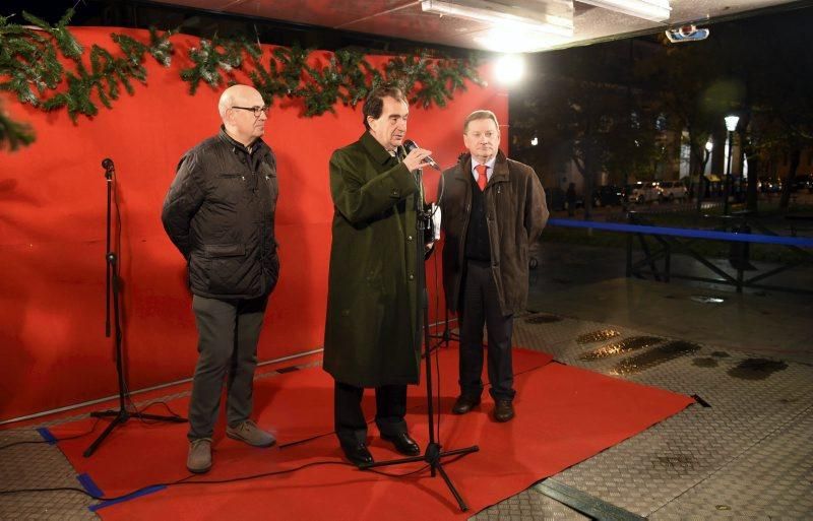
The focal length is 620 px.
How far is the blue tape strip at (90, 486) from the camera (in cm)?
334.8
